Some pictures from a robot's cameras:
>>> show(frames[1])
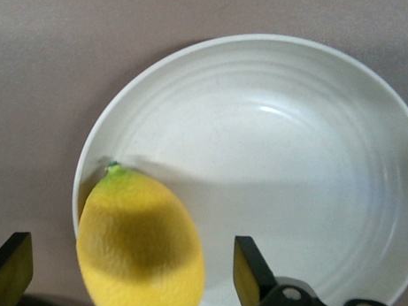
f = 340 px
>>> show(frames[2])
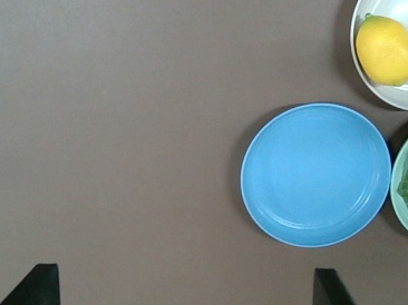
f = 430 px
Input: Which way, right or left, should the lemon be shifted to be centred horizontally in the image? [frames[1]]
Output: right
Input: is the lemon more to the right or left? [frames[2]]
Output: right
